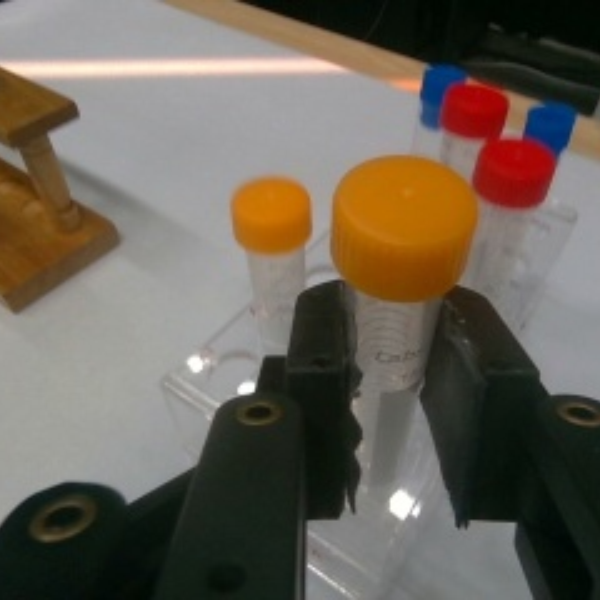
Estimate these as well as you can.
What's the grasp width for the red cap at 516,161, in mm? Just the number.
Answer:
20
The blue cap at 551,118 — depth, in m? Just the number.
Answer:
0.183
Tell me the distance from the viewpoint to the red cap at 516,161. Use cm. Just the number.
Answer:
14.4
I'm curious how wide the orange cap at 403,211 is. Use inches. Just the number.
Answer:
0.7
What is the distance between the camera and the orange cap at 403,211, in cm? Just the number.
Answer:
6.6
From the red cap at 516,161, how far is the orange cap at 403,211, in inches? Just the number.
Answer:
3.6
